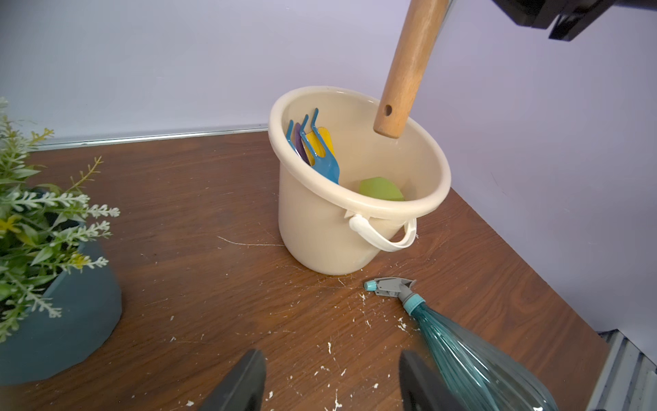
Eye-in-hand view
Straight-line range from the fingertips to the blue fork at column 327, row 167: 0.262 meters.
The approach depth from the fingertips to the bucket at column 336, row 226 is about 0.156 meters.
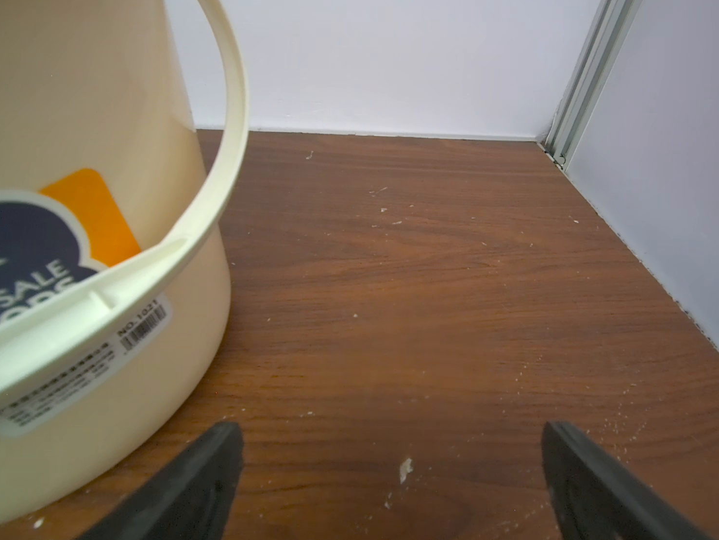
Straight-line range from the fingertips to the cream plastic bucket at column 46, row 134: 0.119 meters.
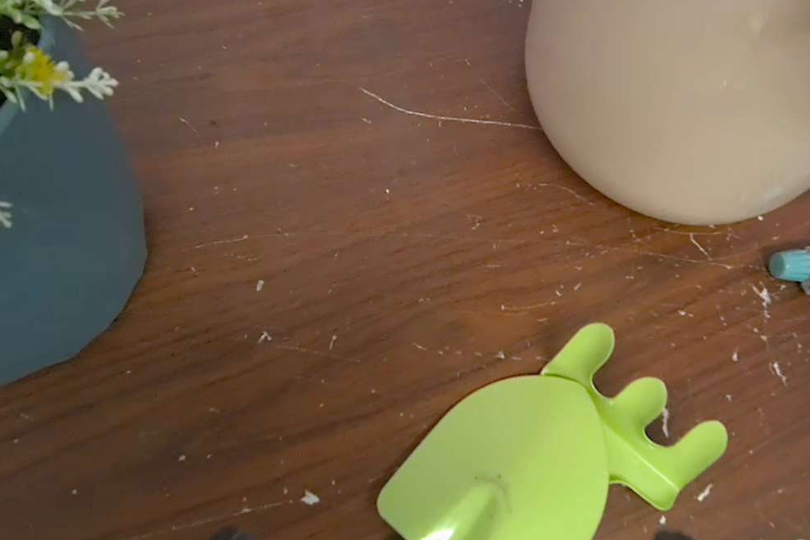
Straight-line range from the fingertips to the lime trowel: 0.132 meters.
